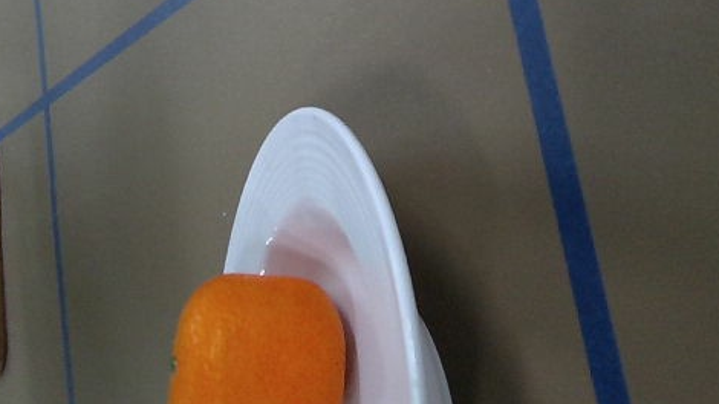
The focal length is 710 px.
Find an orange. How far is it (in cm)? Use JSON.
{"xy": [260, 352], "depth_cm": 19.7}
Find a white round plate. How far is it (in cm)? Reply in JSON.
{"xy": [314, 219], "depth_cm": 23.2}
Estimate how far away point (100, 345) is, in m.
0.44
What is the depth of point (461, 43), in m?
0.23
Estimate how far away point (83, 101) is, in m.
0.47
